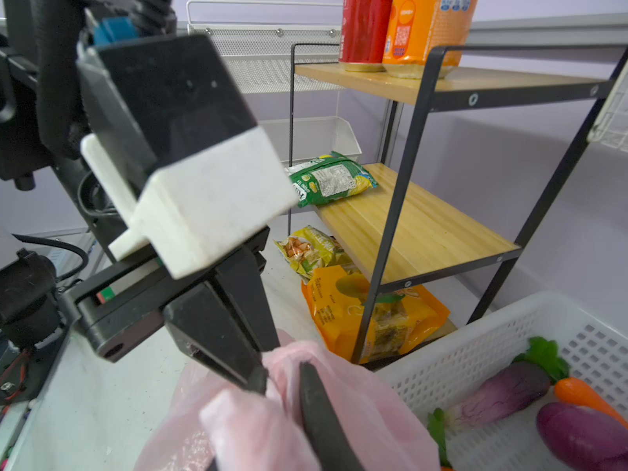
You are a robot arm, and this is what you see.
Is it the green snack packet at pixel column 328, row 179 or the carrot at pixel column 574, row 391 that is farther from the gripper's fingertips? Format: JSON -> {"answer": "carrot"}
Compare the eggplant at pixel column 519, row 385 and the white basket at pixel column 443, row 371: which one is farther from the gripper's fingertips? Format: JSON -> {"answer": "eggplant"}
